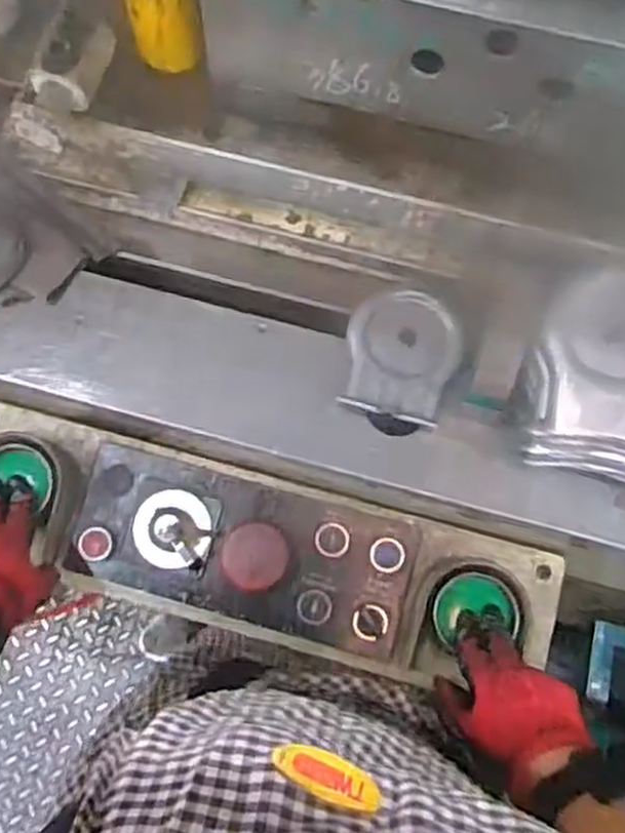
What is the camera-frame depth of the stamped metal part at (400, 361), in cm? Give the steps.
Edge pixels: (402, 288), (402, 435)
Real size parallel to the image plane ≈ 12.3 cm
Size in the image = 435 - 288 = 147 px
Focal length ≈ 790 px
Distance = focal length × real size / size in the image = 790 × 12.3 / 147 = 66.1 cm
